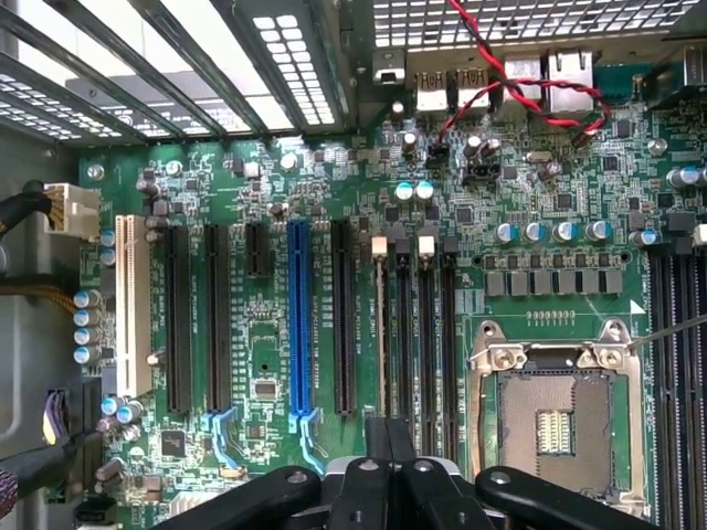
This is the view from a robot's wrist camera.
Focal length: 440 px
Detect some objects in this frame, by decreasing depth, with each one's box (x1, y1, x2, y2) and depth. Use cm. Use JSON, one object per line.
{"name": "white power connector", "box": [44, 183, 101, 241], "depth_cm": 20.4}
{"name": "green computer motherboard", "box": [80, 102, 707, 529], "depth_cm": 20.2}

